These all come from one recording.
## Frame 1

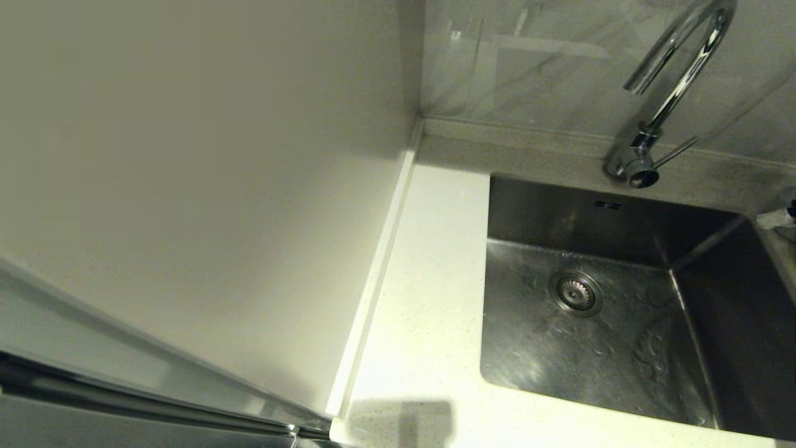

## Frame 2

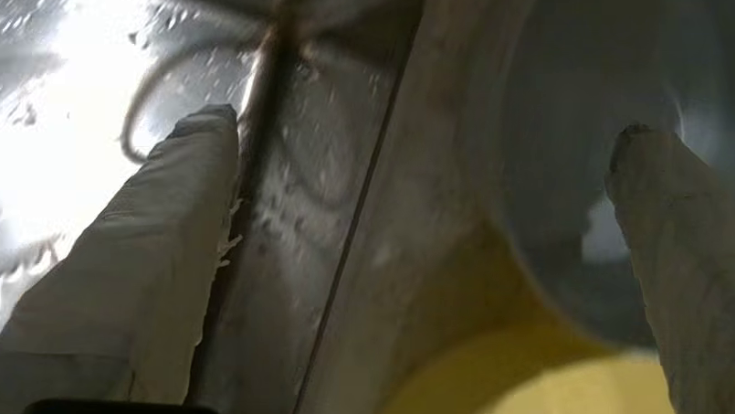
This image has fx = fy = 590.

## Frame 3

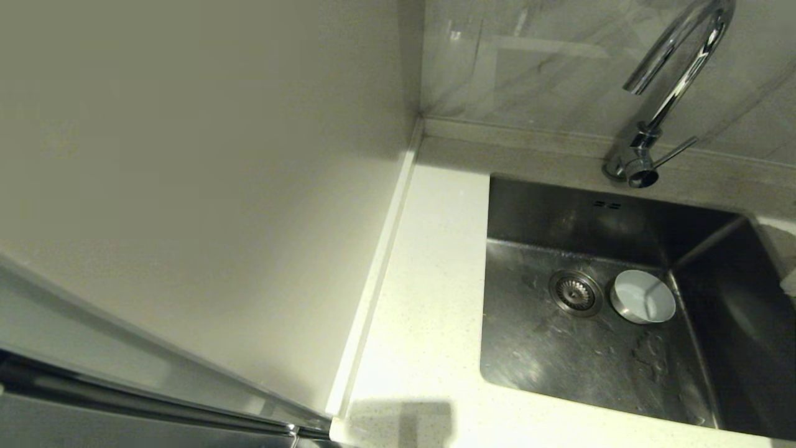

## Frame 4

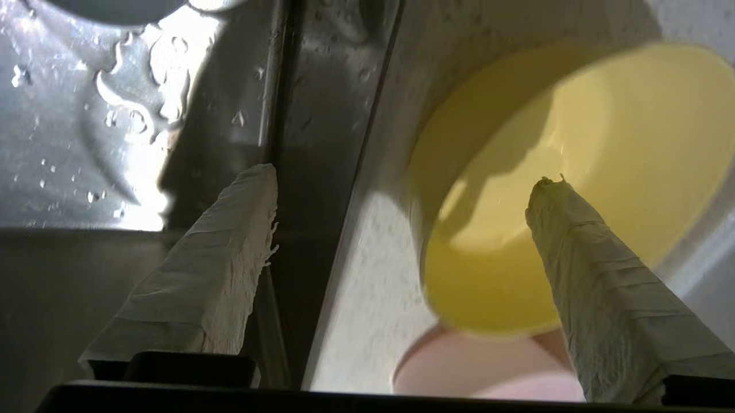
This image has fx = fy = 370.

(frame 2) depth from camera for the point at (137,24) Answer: I'd estimate 34.6 cm.
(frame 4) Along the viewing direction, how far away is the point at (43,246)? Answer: That's 33.4 cm.
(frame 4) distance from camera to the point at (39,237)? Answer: Estimated at 33.6 cm.
